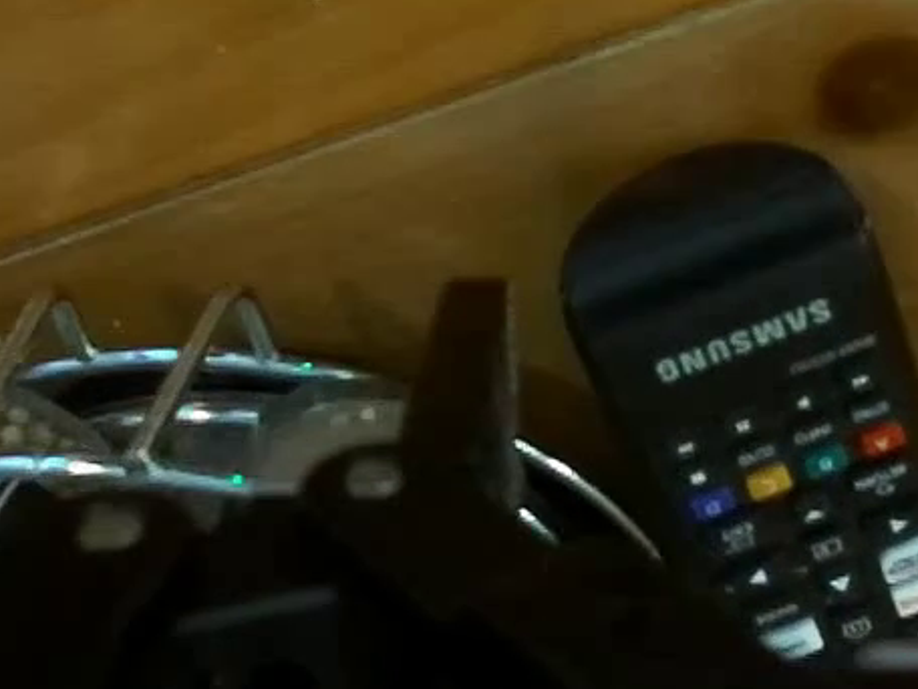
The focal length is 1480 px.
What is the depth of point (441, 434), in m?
0.12
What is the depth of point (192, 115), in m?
0.22
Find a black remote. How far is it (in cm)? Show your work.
Location: (776, 385)
Endpoints: (628, 457), (916, 372)
Apparent size = √((916 - 628)² + (457 - 372)²) = 300 px
Actual size ≈ 4.4 cm
Depth = focal length · actual size / apparent size = 1480 · 4.4 / 300 = 21.7 cm
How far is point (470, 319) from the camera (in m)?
0.14
